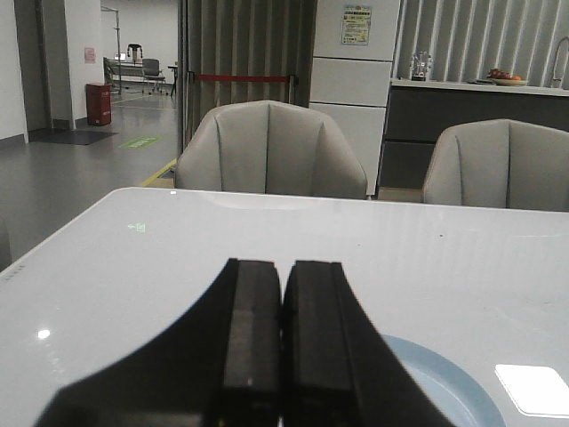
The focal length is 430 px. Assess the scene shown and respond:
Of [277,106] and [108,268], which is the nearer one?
[108,268]

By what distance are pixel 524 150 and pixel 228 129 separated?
759 mm

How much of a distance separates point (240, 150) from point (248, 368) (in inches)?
44.15

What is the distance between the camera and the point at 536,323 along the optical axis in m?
0.503

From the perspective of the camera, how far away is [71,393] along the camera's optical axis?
6.2 cm

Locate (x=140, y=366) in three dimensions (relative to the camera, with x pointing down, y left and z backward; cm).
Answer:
(2.8, 2.3, -7.0)

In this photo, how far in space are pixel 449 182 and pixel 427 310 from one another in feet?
2.010

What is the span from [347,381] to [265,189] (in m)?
1.145

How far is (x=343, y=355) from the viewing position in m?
0.080

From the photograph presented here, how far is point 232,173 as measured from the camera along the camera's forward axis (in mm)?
1172

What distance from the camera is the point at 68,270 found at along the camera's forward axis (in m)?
0.565

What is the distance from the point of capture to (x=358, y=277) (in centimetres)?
59.0

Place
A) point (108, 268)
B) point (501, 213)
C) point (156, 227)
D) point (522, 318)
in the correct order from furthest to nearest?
point (501, 213)
point (156, 227)
point (108, 268)
point (522, 318)

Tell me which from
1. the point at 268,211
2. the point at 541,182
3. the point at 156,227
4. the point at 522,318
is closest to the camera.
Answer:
the point at 522,318

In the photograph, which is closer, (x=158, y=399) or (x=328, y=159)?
(x=158, y=399)

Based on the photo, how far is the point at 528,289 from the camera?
582 millimetres

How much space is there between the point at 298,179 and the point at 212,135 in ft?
0.848

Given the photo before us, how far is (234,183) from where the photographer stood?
117.5 cm

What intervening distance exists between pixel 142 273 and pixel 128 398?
0.537m

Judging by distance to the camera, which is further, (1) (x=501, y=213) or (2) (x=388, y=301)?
(1) (x=501, y=213)

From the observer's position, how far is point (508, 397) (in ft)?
1.264

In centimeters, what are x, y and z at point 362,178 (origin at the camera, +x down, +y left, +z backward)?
(-3.9, -19.7, -111.3)

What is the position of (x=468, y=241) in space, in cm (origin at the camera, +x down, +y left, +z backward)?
(8.0, -30.7, -73.7)
